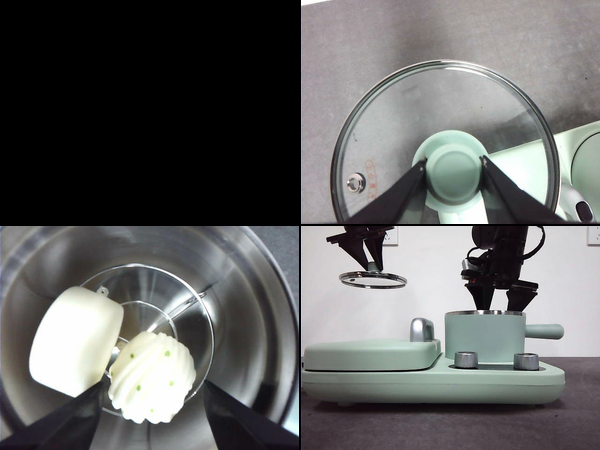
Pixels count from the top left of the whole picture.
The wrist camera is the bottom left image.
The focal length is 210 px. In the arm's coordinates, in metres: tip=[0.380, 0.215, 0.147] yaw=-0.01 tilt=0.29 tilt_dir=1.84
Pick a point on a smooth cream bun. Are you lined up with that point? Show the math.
Smooth cream bun: pixel (74, 340)
Where the gripper would land: (154, 387)
Offset right in the picture ≈ -0.039 m
Offset up in the picture ≈ 0.030 m
Picture right, in the arm's axes = (cos(yaw), sin(yaw)) = (cos(-0.01), sin(-0.01)) = (1.000, -0.010)
Picture up, in the arm's axes = (-sin(yaw), cos(yaw)) = (0.010, 1.000)
Move = offset right × picture right + offset up × picture up = -0.039 × (1.000, -0.010) + 0.030 × (0.010, 1.000) = (-0.039, 0.030) m
Target = tip + move = (0.380, 0.215) + (-0.039, 0.030) = (0.341, 0.245) m
Distance to move = √((-0.039)² + 0.030²) = 0.049 m
Lined up (within 0.02 m)? 0.049 ≥ 0.02, so no
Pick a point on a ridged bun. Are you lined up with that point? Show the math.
Ridged bun: pixel (151, 375)
Where the gripper would land: (154, 387)
Offset right in the picture ≈ -0.002 m
Offset up in the picture ≈ 0.009 m
Picture right, in the arm's axes = (cos(yaw), sin(yaw)) = (cos(-0.01), sin(-0.01)) = (1.000, -0.010)
Picture up, in the arm's axes = (-sin(yaw), cos(yaw)) = (0.010, 1.000)
Move = offset right × picture right + offset up × picture up = -0.002 × (1.000, -0.010) + 0.009 × (0.010, 1.000) = (-0.002, 0.009) m
Target = tip + move = (0.380, 0.215) + (-0.002, 0.009) = (0.378, 0.224) m
Distance to move = √((-0.002)² + 0.009²) = 0.009 m
Lined up (within 0.02 m)? 0.009 < 0.02, so yes
